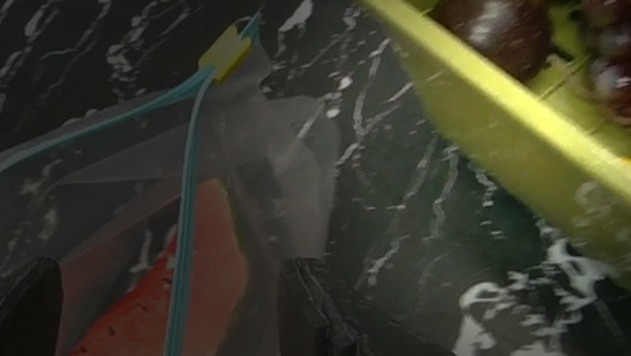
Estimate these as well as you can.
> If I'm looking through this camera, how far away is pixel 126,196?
Approx. 215 mm
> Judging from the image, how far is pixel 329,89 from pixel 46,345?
Approx. 361 mm
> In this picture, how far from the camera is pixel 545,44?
Approx. 376 mm
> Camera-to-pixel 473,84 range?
Approx. 258 mm
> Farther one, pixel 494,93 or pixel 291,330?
Pixel 494,93
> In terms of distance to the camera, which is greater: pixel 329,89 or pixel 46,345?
Pixel 329,89
